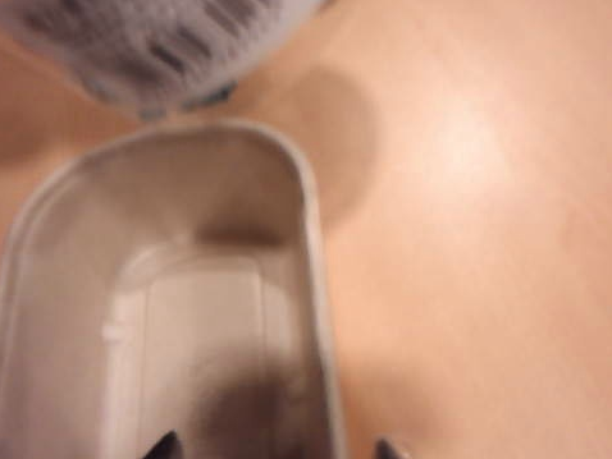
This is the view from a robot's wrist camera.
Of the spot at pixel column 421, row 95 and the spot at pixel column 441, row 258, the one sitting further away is the spot at pixel column 421, row 95.
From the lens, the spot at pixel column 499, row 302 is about 0.216 m away.
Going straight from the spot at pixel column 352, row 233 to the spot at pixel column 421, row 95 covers 0.080 m.
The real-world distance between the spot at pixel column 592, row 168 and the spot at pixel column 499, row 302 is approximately 0.072 m.
